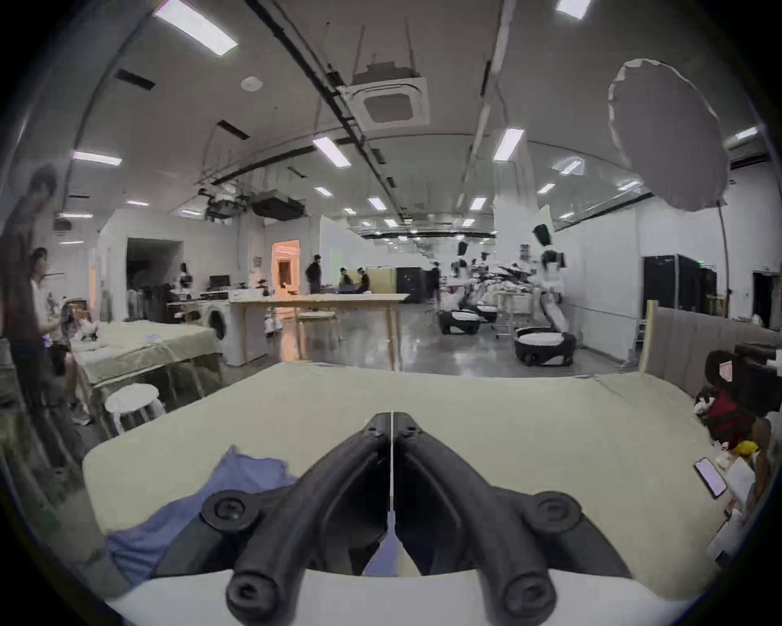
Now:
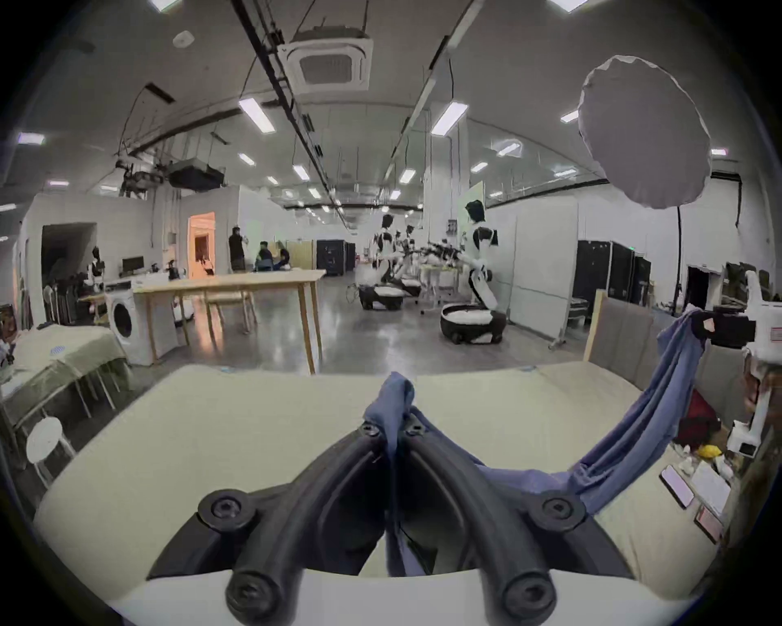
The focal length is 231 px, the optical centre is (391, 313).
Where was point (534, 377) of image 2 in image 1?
[588, 383]
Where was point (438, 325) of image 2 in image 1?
[512, 347]
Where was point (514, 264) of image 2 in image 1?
[584, 286]
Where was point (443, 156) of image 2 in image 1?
[510, 182]
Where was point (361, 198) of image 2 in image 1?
[435, 226]
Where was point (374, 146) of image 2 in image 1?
[444, 176]
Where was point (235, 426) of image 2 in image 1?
[336, 401]
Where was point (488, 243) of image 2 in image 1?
[556, 266]
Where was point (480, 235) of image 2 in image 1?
[547, 258]
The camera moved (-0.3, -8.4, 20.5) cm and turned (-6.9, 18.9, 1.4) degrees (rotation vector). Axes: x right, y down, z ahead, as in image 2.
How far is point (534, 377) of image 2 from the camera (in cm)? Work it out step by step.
Same point in image 1: (588, 383)
Lens distortion: too large to triangulate
Estimated depth ≈ 82.4 cm
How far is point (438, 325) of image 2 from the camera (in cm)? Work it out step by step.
Same point in image 1: (512, 347)
Lens distortion: too large to triangulate
Estimated depth ≈ 305.5 cm
